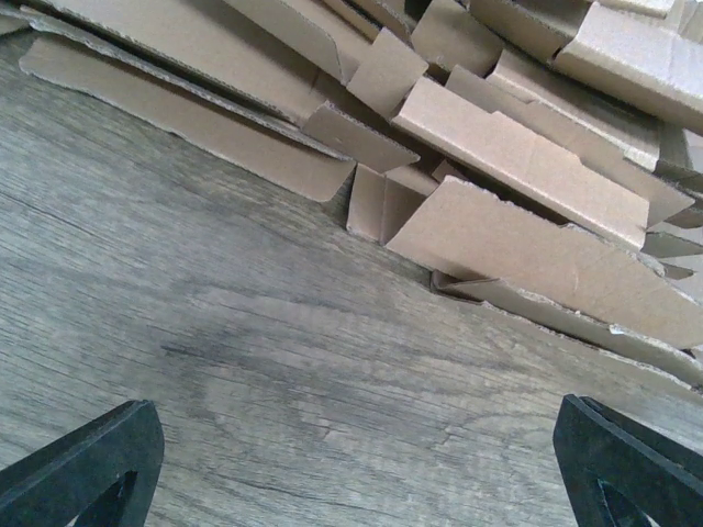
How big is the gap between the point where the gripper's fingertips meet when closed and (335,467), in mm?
102

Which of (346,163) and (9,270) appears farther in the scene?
(346,163)

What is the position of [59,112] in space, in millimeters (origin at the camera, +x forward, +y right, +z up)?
(209, -146, 76)

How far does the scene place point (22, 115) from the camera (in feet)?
0.661

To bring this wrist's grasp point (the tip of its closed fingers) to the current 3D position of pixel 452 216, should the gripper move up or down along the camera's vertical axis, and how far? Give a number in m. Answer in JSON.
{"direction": "up", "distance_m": 0.057}

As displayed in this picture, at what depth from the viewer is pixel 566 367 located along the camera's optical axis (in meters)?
0.259

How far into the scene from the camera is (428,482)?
0.642 ft

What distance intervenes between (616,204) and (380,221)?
0.374 ft

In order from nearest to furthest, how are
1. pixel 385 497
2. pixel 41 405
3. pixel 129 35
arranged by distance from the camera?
pixel 41 405
pixel 385 497
pixel 129 35

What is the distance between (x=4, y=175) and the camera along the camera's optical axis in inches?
7.33

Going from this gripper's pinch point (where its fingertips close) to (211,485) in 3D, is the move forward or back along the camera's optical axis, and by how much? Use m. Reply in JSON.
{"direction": "forward", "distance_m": 0.068}

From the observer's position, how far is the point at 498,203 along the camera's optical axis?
181 mm

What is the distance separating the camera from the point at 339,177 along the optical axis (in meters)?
0.241

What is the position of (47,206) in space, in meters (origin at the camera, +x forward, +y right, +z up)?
(0.187, -0.135, 0.027)

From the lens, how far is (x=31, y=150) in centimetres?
19.6

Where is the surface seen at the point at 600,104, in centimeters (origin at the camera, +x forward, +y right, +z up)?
(20.1, 11.5, 7.7)

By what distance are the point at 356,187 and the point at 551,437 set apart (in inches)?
6.85

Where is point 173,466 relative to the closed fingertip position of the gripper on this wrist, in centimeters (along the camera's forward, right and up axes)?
(6.6, -7.0, -4.0)

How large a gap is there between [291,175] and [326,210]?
0.028m

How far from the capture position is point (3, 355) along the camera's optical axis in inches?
6.18

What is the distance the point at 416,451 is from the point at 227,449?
0.086m

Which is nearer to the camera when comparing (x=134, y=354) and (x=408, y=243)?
(x=134, y=354)

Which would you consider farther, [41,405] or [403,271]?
[403,271]

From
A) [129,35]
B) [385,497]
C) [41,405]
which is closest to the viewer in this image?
[41,405]

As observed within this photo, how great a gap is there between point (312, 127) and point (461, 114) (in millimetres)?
77

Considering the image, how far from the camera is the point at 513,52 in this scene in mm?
205

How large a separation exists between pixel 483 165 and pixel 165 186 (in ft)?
0.503
